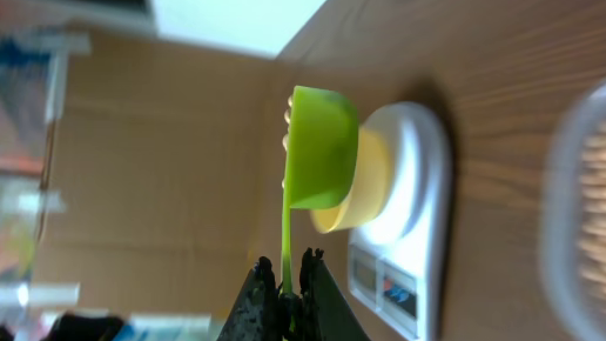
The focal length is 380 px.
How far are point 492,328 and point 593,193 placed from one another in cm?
16.5

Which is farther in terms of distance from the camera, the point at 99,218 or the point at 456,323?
the point at 99,218

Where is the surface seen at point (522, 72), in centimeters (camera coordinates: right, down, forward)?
(16.0, -7.2, 28.6)

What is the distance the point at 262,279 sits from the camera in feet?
0.29

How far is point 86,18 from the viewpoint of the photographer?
991 millimetres

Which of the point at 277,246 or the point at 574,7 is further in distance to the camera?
the point at 277,246

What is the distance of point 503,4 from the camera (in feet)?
1.01

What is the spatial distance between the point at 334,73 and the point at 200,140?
56.8cm

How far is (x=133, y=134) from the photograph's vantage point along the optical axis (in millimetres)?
1041

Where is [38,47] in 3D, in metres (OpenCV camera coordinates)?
(-0.717, -0.332, 0.970)

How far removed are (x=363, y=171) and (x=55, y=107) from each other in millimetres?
981

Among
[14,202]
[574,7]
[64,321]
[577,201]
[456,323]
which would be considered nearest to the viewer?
[577,201]

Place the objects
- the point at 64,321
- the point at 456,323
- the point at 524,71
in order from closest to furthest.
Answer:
1. the point at 524,71
2. the point at 456,323
3. the point at 64,321

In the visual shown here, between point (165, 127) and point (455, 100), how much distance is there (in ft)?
2.92

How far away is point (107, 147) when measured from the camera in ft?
3.36

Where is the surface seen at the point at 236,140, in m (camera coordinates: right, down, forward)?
(-0.199, -0.089, 1.124)

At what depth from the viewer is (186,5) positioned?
847 mm

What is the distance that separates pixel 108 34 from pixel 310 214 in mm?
783

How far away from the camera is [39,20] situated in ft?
3.17

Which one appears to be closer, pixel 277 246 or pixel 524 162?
pixel 524 162

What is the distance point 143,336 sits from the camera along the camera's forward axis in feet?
3.56

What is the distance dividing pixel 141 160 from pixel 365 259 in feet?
2.69

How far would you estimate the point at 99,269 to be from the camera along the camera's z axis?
3.414 feet
